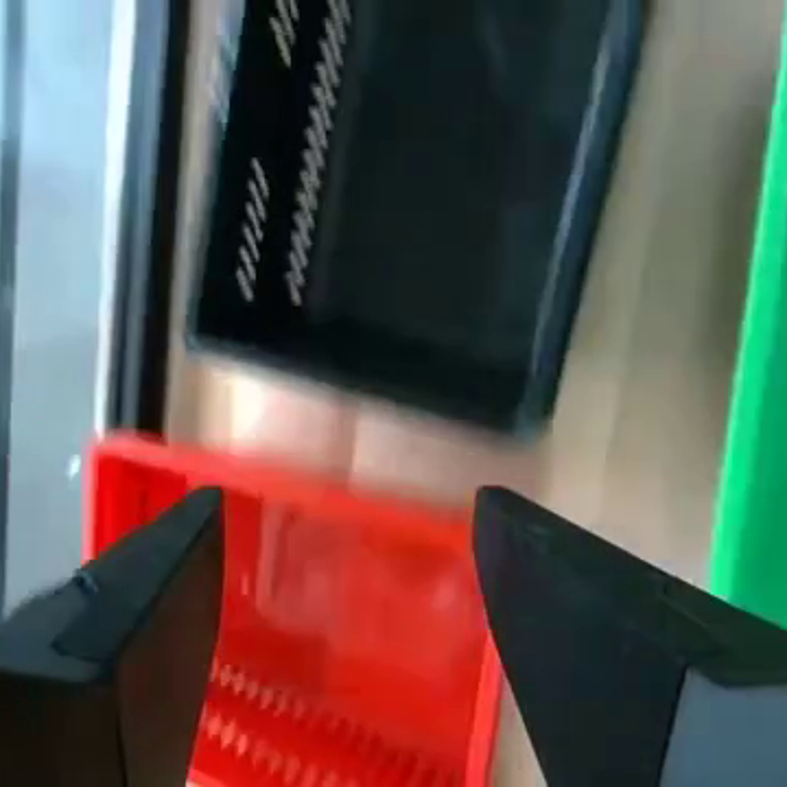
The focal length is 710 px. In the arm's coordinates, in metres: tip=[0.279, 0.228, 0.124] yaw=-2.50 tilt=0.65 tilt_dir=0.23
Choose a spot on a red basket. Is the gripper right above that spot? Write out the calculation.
Red basket: at (313, 635)
Going straight down, the gripper lands at: (589, 420)
Error right in the image ≈ -0.105 m
Error up in the image ≈ -0.097 m
Image right, in the arm's axes = (cos(yaw), sin(yaw)) = (cos(-2.50), sin(-2.50)) = (-0.801, -0.598)
Image up, in the arm's axes = (-sin(yaw), cos(yaw)) = (0.598, -0.801)
Move = error right × image right + error up × image up = -0.105 × (-0.801, -0.598) + (-0.097) × (0.598, -0.801) = (0.026, 0.140) m
New position = tip + move = (0.279, 0.228) + (0.026, 0.140) = (0.305, 0.368) m
Distance to move = √(0.026² + 0.140²) = 0.142 m
Lined up (within 0.02 m)? 0.142 ≥ 0.02, so no
